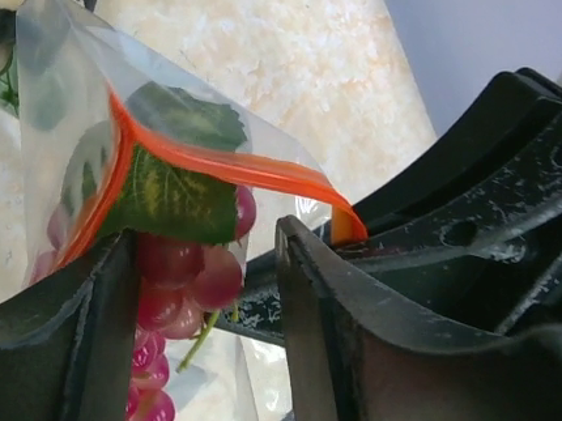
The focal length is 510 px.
depth from camera for the green leaf at (165,200)
In m, please. About 0.132 m.
How far to the left or right of where the gripper is pointing is the green leaf at (165,200) (m)? Left 0.012 m.
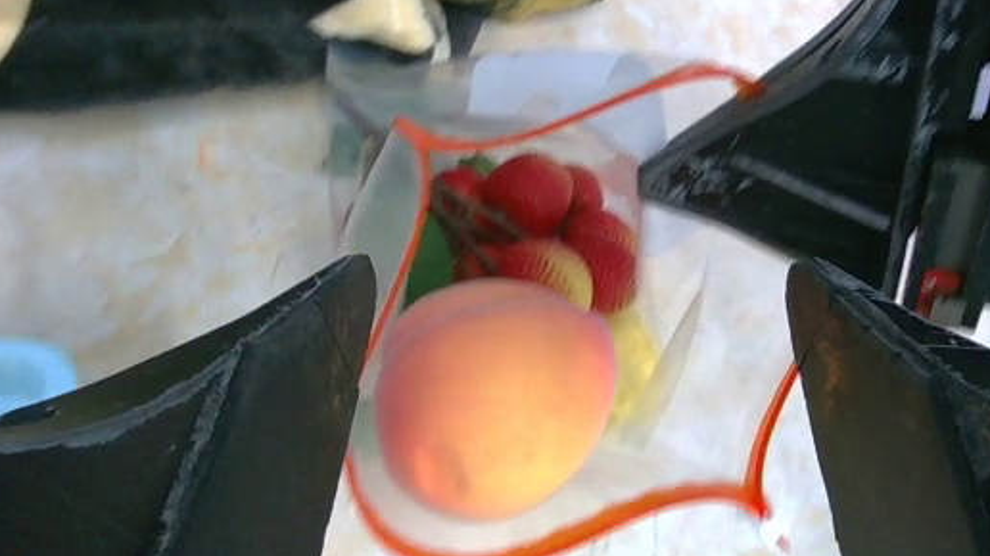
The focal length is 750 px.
depth from camera for the orange-yellow round fruit at (494,399)
In m, please. About 0.215 m.
How far to the left or right of where the gripper is pointing is the orange-yellow round fruit at (494,399) (m)? Left 0.025 m.
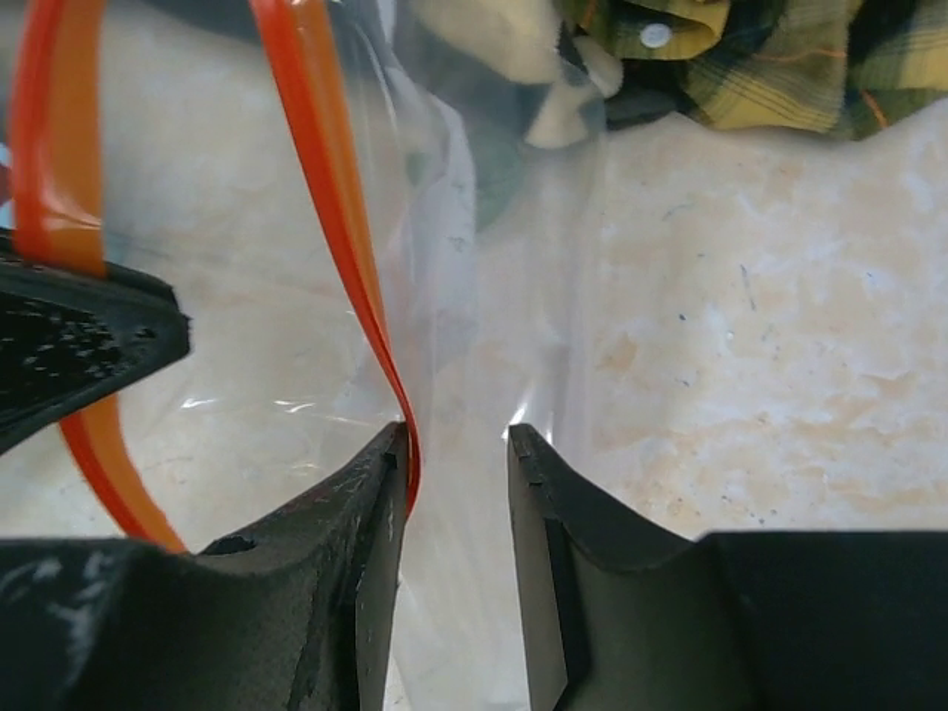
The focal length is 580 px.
depth from camera for the yellow plaid cloth at (837,67)
In m, please. About 0.256 m.
How far to the left or right of where the gripper is pointing is the yellow plaid cloth at (837,67) (m)? Right 0.166 m.
